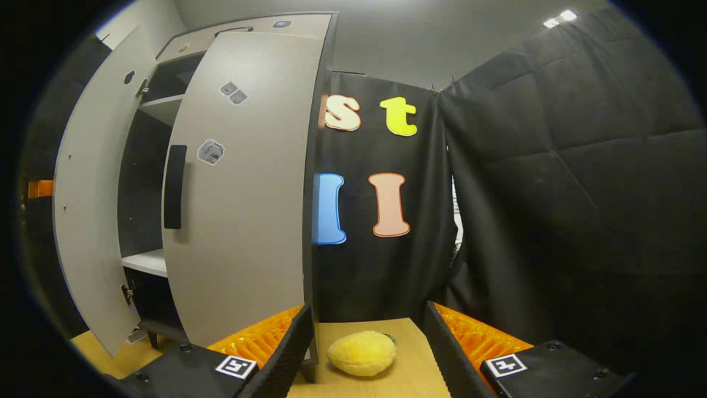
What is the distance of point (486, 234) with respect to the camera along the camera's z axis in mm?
794

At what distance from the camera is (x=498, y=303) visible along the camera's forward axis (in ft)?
2.15

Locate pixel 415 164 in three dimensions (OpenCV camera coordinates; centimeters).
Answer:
(28.7, -18.4, 105.6)

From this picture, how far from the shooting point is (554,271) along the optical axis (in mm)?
493

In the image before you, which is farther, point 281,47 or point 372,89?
point 372,89

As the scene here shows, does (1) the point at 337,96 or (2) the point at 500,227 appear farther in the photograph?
(1) the point at 337,96

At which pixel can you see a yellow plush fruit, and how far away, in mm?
(361, 353), 477 mm

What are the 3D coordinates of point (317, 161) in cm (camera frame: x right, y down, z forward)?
(-7.3, -8.6, 46.0)

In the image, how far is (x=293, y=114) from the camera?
1.282 feet

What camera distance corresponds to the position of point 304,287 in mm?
385

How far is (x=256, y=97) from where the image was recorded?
0.38 meters

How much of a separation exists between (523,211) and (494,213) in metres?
0.14

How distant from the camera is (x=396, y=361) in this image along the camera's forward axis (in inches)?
22.13

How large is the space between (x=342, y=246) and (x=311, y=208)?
1.846 feet

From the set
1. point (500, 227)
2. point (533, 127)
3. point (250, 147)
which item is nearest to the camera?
point (250, 147)

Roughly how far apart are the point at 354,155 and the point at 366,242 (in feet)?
1.37

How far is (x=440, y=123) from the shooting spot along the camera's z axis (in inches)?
43.59

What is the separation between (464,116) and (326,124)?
63.4cm
